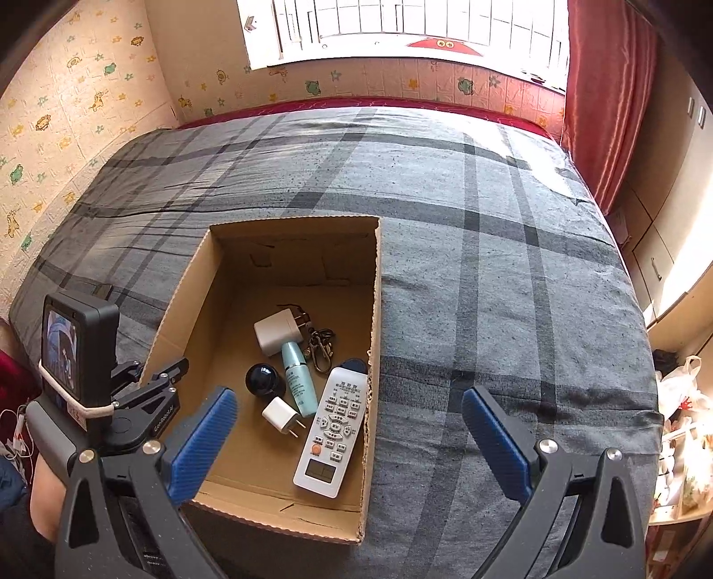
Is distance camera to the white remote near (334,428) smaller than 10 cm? Nope.
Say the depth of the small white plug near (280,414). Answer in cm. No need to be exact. 26 cm.
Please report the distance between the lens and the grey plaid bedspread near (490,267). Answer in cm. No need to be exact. 37 cm.
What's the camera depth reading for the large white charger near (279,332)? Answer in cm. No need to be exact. 31 cm.
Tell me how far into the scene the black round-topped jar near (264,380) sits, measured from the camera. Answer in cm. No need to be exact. 27 cm.
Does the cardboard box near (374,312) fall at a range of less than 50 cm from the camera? Yep.
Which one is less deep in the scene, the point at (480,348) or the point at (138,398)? The point at (138,398).
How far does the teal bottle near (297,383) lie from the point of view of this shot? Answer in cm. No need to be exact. 27 cm.
